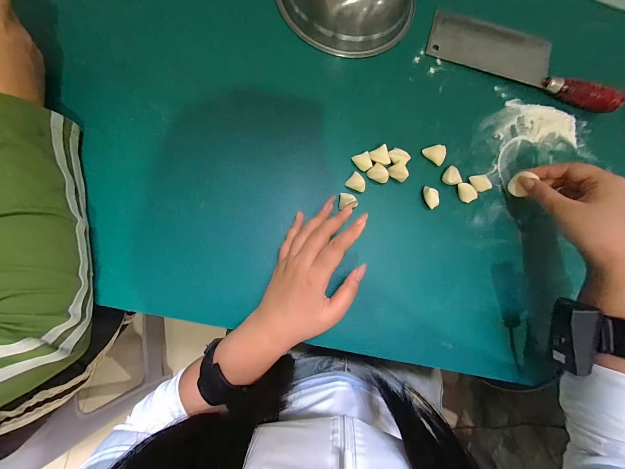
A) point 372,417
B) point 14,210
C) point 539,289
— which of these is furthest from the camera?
point 539,289

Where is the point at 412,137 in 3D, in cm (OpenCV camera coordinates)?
(13.6, -13.1, 36.2)

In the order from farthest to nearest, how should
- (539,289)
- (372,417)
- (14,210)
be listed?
(539,289), (372,417), (14,210)

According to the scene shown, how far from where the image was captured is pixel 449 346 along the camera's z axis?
1.088ft

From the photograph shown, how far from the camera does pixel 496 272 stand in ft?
1.16

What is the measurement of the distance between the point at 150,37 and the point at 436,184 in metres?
0.43

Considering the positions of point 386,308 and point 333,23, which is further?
point 333,23

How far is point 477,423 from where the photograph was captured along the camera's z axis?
583 millimetres

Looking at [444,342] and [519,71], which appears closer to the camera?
[444,342]

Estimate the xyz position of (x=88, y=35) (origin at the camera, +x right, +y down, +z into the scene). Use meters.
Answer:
(-0.283, -0.252, 0.339)

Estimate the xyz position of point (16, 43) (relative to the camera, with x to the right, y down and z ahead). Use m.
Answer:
(-0.289, -0.187, 0.262)

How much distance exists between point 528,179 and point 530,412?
448mm

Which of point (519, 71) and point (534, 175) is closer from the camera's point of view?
point (534, 175)

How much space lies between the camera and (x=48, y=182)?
10.55 inches

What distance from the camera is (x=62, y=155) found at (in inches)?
11.30

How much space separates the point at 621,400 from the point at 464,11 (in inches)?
30.61

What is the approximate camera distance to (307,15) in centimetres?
36.9

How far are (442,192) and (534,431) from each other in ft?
1.62

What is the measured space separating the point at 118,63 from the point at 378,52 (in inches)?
13.68

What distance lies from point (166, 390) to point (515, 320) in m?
0.43

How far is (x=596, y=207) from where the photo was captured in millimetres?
274

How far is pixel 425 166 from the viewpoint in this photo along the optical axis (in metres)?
0.36

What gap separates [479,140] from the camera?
0.37m
